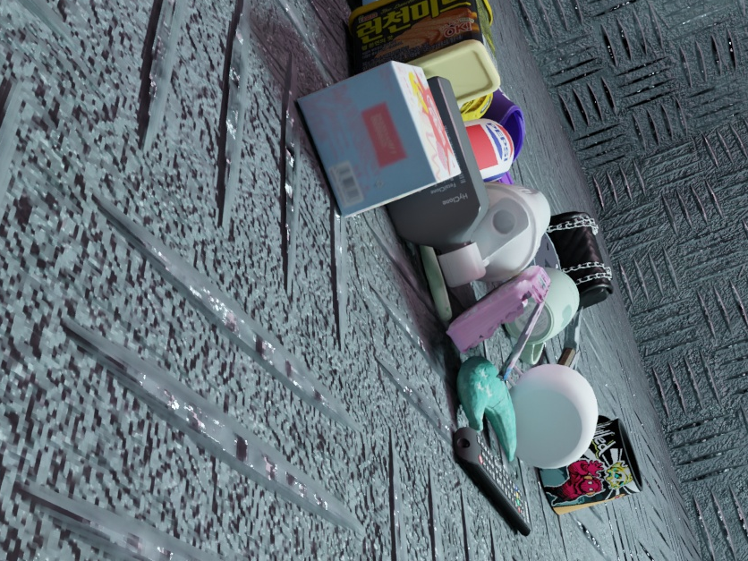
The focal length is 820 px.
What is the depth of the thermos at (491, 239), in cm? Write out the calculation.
Edges: (520, 185), (455, 287)
True size across the line of sight ≈ 12.4 cm
Size in the image = √((520 − 455)² + (287 − 185)²) = 121 px
Depth = focal length × true size ÷ size in the image = 820 × 12.4 ÷ 121 = 84.0 cm
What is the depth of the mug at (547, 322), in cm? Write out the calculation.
Edges: (573, 281), (520, 361)
True size across the line of sight ≈ 11.9 cm
Size in the image = √((573 − 520)² + (361 − 281)²) = 96 px
Depth = focal length × true size ÷ size in the image = 820 × 11.9 ÷ 96 = 101.6 cm
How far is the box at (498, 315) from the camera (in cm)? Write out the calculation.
Edges: (451, 340), (548, 276)
True size across the line of sight ≈ 11.2 cm
Size in the image = √((548 − 451)² + (340 − 276)²) = 116 px
Depth = focal length × true size ÷ size in the image = 820 × 11.2 ÷ 116 = 79.2 cm
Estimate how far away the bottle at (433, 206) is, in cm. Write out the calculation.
Edges: (436, 76), (456, 286)
True size across the line of sight ≈ 18.3 cm
Size in the image = √((456 − 436)² + (286 − 76)²) = 211 px
Depth = focal length × true size ÷ size in the image = 820 × 18.3 ÷ 211 = 71.1 cm
